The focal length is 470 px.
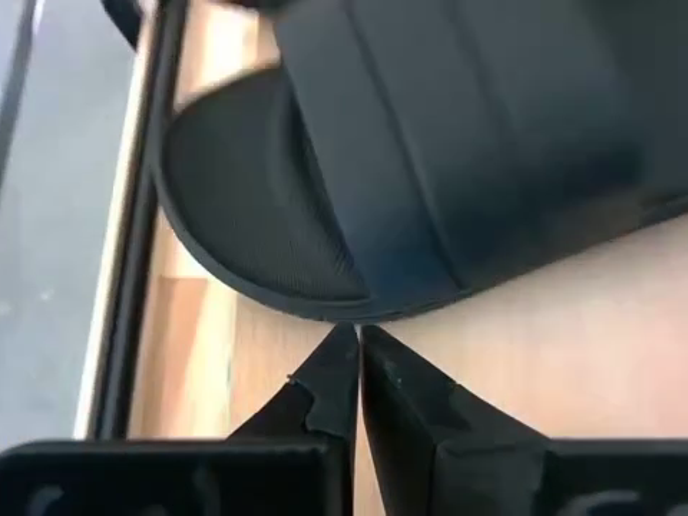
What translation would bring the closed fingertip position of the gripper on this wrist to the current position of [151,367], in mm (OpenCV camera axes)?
(-126, 50, 178)

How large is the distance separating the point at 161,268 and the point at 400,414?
0.269m

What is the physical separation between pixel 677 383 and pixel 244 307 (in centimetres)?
24.0

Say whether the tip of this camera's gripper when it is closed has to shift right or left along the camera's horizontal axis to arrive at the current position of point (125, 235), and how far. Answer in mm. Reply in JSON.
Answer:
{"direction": "left", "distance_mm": 154}

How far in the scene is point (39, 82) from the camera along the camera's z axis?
1.476 m

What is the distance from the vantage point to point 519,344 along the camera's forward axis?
0.261 m

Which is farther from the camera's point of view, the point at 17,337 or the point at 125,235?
the point at 17,337

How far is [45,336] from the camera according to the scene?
1.213 metres

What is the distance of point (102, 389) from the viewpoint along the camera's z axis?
287 mm

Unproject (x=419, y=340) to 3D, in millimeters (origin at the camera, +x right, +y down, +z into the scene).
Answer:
(42, 47, 267)

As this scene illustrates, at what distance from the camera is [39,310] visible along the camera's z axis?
4.065 ft

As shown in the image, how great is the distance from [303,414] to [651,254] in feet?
0.865

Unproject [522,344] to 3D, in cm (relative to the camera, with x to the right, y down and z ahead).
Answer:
(9.7, 4.8, 26.0)

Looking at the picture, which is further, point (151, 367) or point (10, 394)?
point (10, 394)

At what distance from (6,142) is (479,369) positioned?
1707mm

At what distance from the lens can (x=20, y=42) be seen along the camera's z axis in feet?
5.048

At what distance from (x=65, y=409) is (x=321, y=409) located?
134.9 cm

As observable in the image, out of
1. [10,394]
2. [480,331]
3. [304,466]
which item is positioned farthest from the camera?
[10,394]

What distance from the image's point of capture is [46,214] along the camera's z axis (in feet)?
4.350

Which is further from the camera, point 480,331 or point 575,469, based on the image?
point 480,331

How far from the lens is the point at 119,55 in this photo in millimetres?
1446

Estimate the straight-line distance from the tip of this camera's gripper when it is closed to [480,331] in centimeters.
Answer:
17.3

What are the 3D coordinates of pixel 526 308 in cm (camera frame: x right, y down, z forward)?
(10.1, 2.8, 26.5)

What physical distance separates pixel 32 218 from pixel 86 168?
223 millimetres

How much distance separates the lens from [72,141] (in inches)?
54.49

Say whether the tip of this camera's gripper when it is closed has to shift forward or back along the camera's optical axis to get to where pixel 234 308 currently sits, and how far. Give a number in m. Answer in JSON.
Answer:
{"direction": "forward", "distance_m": 0.181}

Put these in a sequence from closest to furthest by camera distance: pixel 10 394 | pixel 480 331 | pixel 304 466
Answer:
pixel 304 466, pixel 480 331, pixel 10 394
